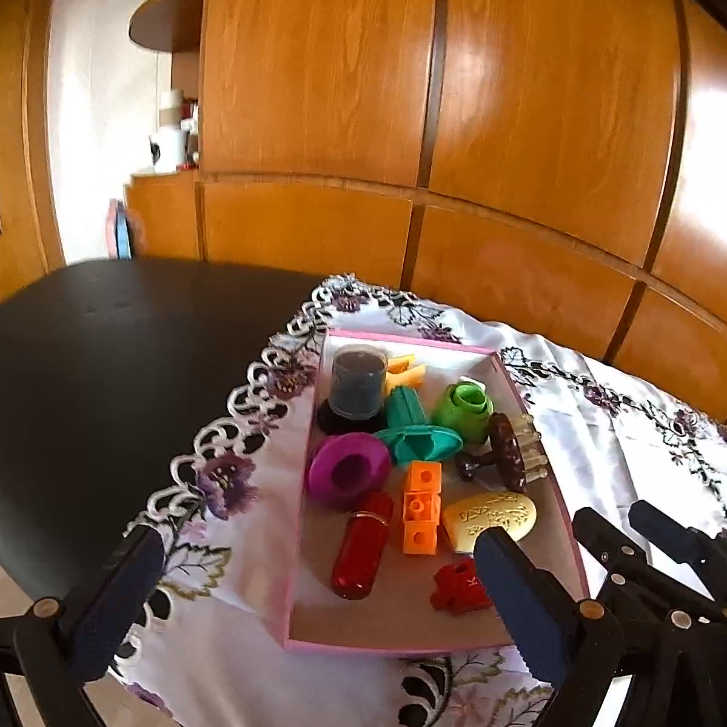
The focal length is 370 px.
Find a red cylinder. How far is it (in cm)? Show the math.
Location: (361, 553)
Edge pixels: (342, 538), (383, 551)
Size in the image = √((383 − 342)² + (551 − 538)²) = 43 px
Actual size ≈ 2.6 cm
Distance from the camera = focal length × actual size / size in the image = 370 × 2.6 / 43 = 22.4 cm
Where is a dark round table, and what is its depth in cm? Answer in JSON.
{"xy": [79, 371], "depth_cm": 37.2}
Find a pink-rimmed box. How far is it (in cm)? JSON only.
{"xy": [563, 529], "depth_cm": 22.0}
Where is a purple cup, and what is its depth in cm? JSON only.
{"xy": [348, 468], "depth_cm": 25.0}
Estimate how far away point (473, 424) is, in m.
0.278
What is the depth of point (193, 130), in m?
0.616
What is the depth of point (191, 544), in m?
0.230
